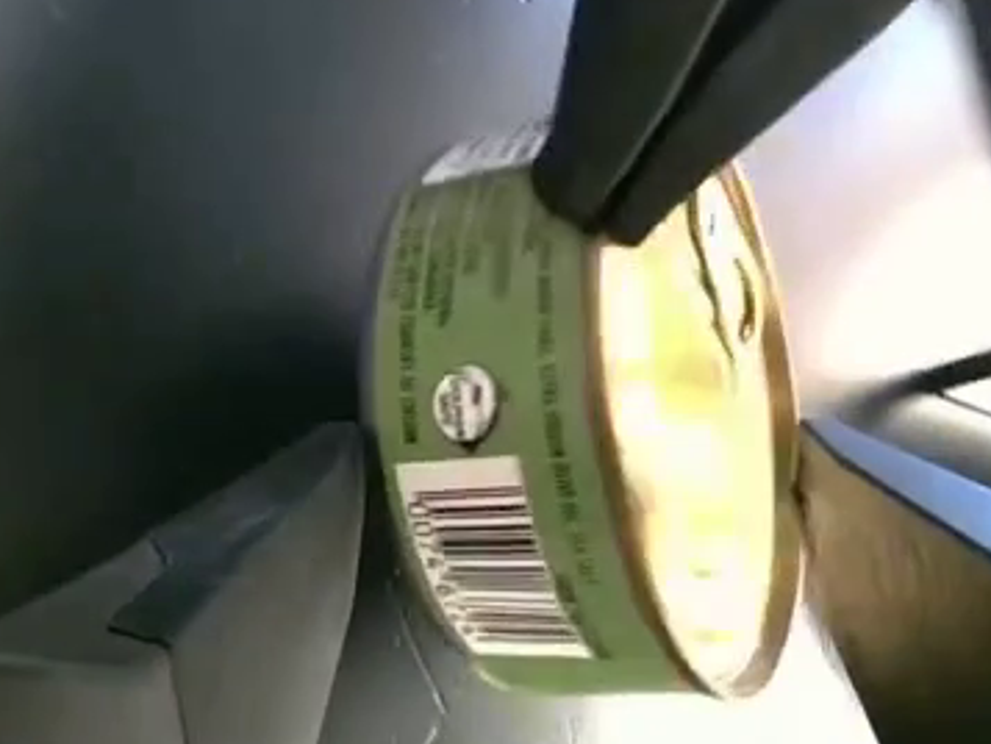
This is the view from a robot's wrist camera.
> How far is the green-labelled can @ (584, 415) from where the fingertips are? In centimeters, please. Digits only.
1.6
